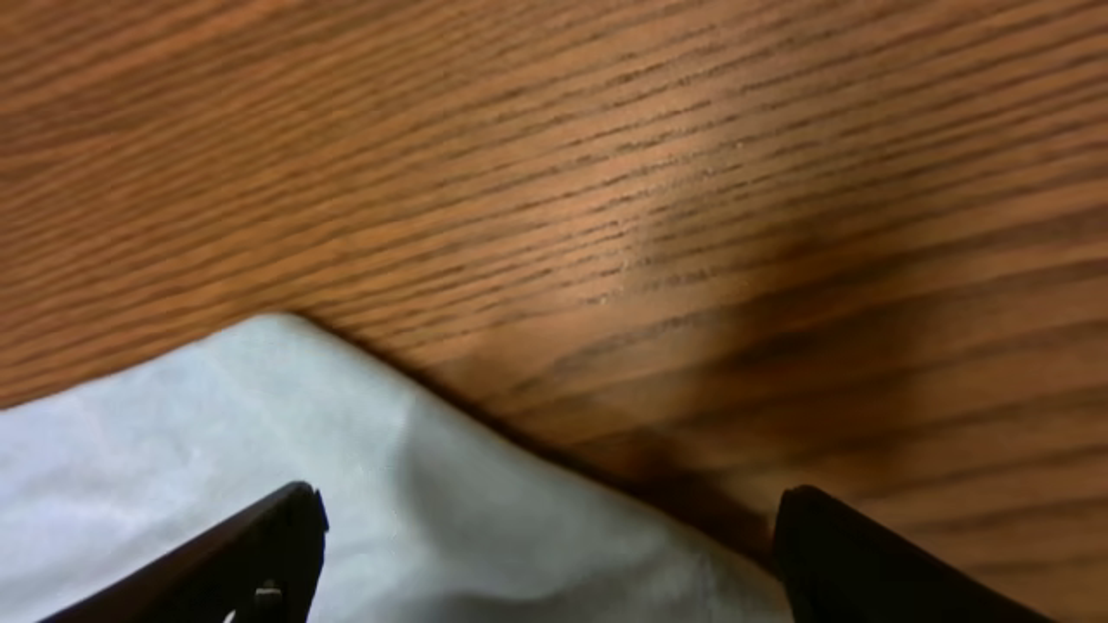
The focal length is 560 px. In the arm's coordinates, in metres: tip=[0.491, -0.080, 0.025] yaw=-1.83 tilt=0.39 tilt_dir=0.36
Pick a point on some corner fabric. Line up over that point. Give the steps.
Corner fabric: at (478, 537)
Going straight down, the gripper lands at: (579, 453)
Gap right in the picture ≈ -0.024 m
Gap up in the picture ≈ -0.023 m
Picture right, in the arm's axes = (cos(yaw), sin(yaw)) = (cos(-1.83), sin(-1.83)) = (-0.256, -0.967)
Picture up, in the arm's axes = (-sin(yaw), cos(yaw)) = (0.967, -0.256)
Move = gap right × picture right + gap up × picture up = -0.024 × (-0.256, -0.967) + (-0.023) × (0.967, -0.256) = (-0.016, 0.029) m
New position = tip + move = (0.491, -0.080) + (-0.016, 0.029) = (0.475, -0.051) m
Length of the move = √((-0.016)² + 0.029²) = 0.033 m
Already lined up (within 0.02 m)? 0.033 ≥ 0.02, so no
